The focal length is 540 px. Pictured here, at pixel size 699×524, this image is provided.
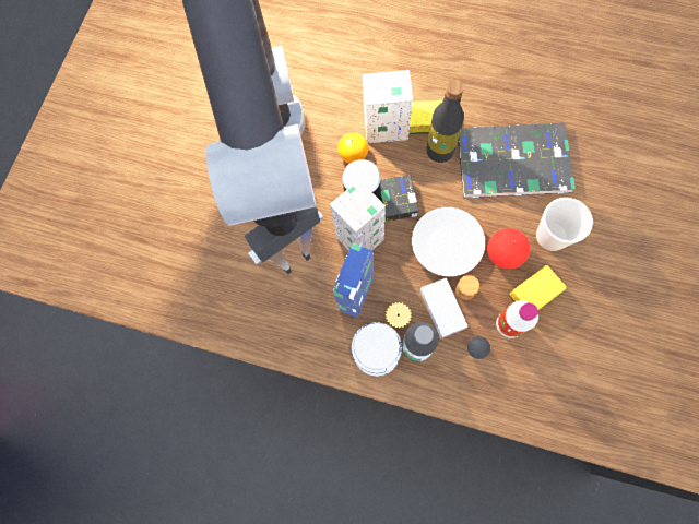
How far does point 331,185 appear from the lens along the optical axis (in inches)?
45.29

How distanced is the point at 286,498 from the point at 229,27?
162.4 centimetres

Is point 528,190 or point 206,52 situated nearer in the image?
point 206,52

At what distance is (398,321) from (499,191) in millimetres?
343

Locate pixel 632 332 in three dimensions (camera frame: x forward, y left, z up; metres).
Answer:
(1.035, -0.543, -0.135)

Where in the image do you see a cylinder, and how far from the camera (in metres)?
(468,287), 1.029 metres

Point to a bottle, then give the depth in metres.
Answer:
(446, 123), 1.010 metres

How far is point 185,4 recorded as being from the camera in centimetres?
62.0

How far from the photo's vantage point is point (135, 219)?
3.774 feet

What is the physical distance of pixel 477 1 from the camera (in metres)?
1.261

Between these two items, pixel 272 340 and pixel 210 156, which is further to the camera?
pixel 272 340

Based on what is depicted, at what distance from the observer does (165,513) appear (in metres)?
1.838

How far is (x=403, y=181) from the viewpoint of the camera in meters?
1.111

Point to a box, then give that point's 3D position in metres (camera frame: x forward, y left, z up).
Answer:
[399, 198], at (1.102, -0.101, 0.130)

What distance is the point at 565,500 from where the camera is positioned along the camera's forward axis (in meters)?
1.789

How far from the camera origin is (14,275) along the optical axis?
112.9cm

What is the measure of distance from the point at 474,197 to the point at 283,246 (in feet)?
1.566

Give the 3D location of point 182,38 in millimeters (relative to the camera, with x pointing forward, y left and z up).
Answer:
(1272, 392, 526)

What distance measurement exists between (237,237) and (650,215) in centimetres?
84.7
